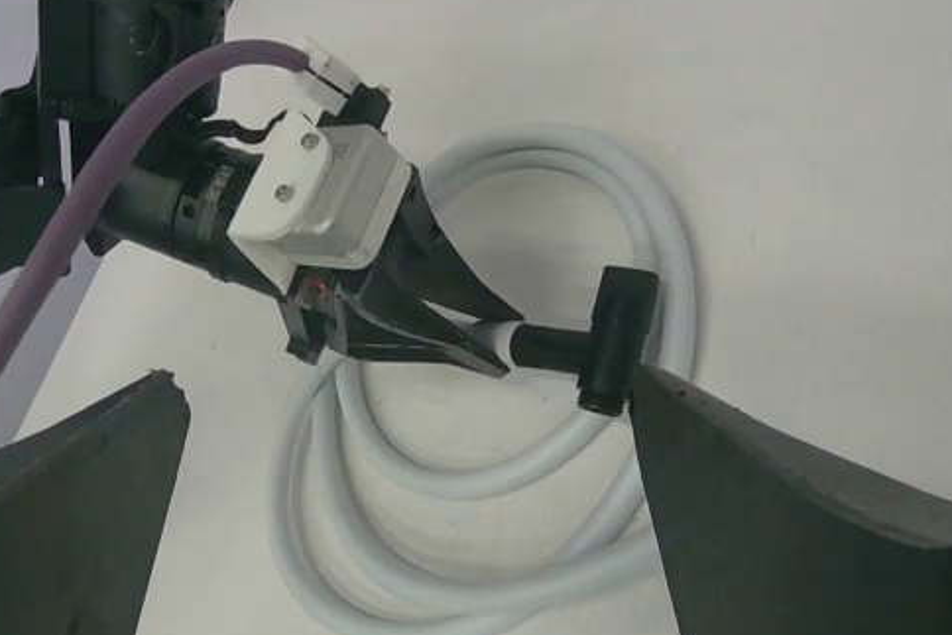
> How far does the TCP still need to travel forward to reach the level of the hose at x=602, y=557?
43 mm
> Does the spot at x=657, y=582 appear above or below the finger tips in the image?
below
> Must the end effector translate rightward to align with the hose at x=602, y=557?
yes
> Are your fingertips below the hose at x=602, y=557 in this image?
no
